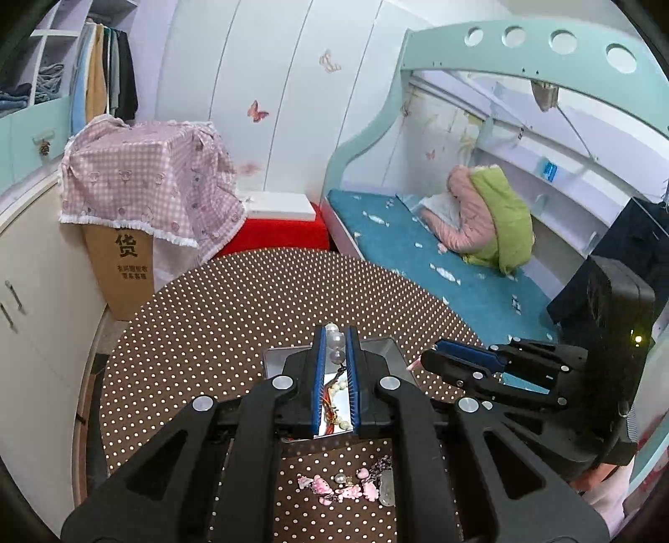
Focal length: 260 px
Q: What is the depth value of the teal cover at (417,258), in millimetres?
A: 1187
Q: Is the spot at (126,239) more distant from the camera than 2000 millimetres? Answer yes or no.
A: no
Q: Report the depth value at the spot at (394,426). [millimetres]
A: 63
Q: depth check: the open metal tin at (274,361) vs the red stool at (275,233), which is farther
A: red stool
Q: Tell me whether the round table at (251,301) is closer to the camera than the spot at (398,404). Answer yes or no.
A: no
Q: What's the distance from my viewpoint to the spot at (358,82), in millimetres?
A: 1233
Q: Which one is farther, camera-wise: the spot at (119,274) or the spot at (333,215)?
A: spot at (333,215)
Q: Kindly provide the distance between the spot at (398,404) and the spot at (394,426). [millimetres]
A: 7
